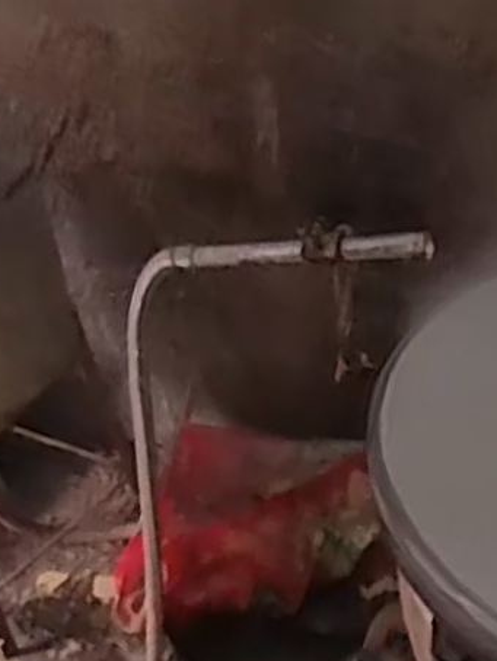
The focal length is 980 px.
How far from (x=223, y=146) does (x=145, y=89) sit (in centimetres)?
14.8

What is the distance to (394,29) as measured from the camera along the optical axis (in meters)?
1.454

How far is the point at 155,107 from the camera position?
1.627m

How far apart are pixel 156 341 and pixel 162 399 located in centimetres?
13.8

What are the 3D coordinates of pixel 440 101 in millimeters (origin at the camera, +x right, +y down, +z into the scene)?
(283, -333, 1470)

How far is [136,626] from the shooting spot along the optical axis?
1482 mm

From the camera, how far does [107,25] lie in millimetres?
1559

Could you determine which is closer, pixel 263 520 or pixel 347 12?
pixel 347 12

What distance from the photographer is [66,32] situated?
1.582 meters

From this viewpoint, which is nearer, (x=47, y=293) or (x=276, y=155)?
(x=47, y=293)

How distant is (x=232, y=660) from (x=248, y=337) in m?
0.654

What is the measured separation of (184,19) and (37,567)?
0.957 metres

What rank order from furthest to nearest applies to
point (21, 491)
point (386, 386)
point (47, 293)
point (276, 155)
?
point (21, 491) > point (276, 155) > point (47, 293) > point (386, 386)

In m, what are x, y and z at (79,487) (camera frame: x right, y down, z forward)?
(-0.321, 0.299, 1.868)

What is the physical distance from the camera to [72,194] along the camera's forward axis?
5.696 feet

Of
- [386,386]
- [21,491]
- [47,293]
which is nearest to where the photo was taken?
[386,386]

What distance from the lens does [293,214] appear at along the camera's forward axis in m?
1.663

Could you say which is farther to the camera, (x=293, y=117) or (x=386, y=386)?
(x=293, y=117)

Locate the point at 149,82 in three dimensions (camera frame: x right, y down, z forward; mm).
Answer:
(-152, -383, 1602)

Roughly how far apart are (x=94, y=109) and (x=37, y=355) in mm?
430

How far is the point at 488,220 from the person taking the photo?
4.951ft

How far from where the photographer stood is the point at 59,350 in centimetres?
152.2

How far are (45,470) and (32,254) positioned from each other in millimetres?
551
